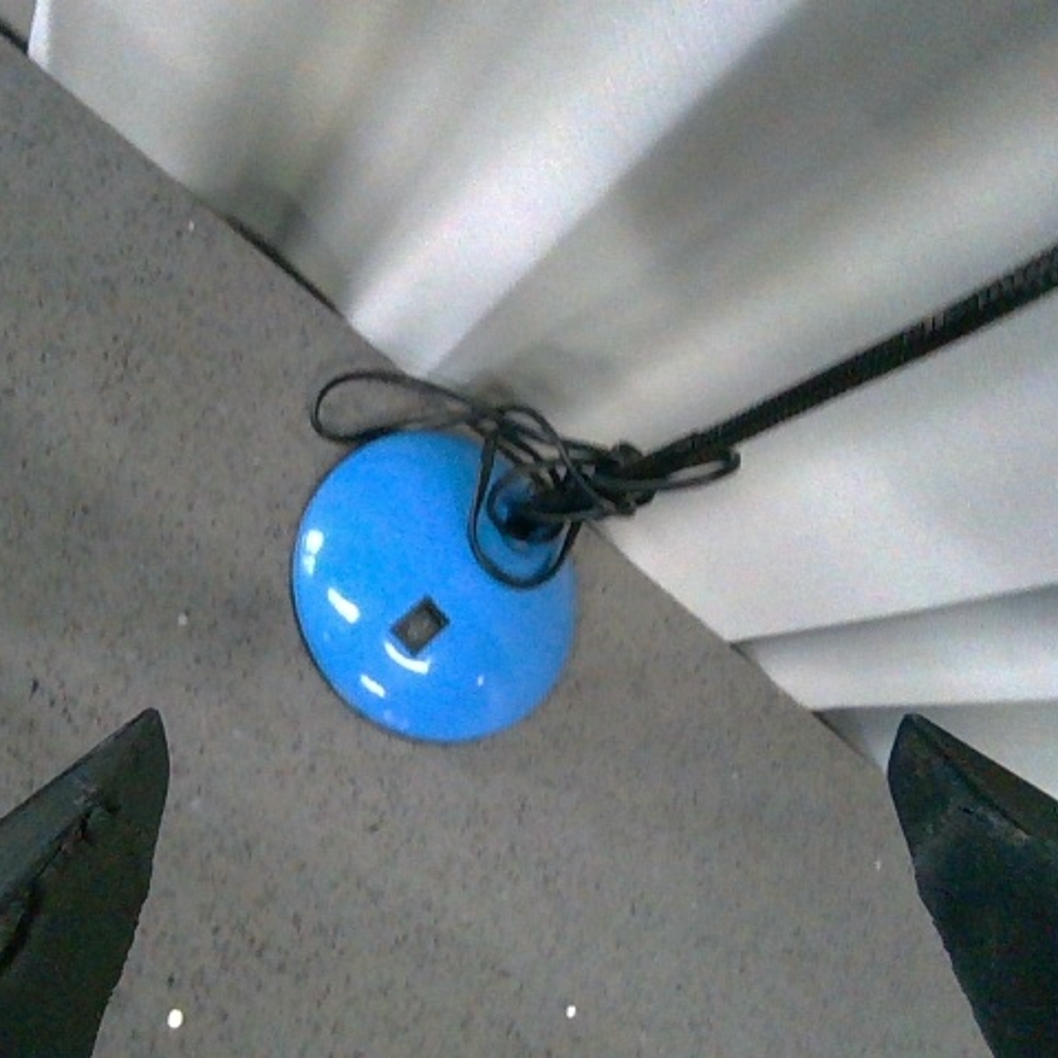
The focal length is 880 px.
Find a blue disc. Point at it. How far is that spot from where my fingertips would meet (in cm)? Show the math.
Where the fingertips would meet: pixel (510, 737), depth ≈ 10.0 cm
Blue disc: pixel (437, 651), depth ≈ 35.1 cm
Forward = object depth - fingertip depth = 35.1 - 10.0 = 25.1 cm
Right of the fingertips ≈ -0.9 cm
Down from the fingertips ≈ 2.2 cm
Straight-line distance = √(forward² + right² + down²) = √(25.1² + (-0.9)² + 2.2²) = 25.2 cm
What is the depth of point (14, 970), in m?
0.069
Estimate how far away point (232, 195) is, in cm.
38.0
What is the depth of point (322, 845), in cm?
34.0
